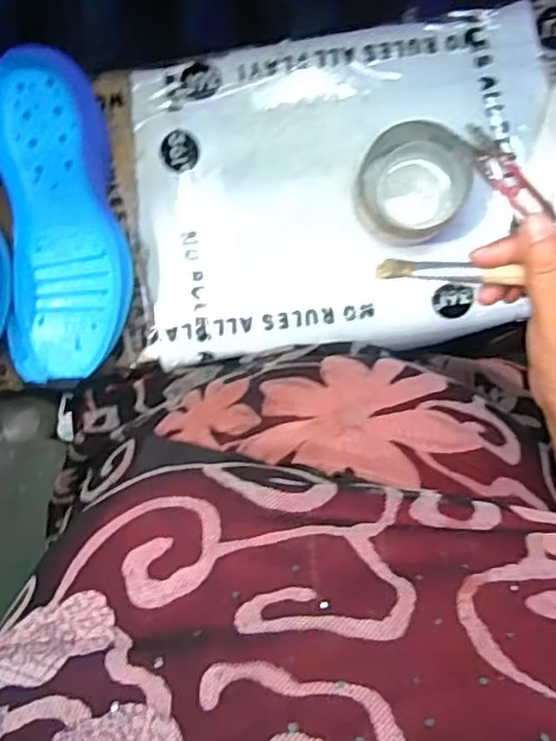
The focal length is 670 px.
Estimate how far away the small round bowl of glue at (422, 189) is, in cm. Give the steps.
Opposite edges: (415, 121), (415, 243)
Physical span ≈ 9.4 cm
Apparent span = 243 - 121 = 122 px
Distance from the camera = focal length · physical span / apparent span = 670 · 9.4 / 122 = 51.6 cm
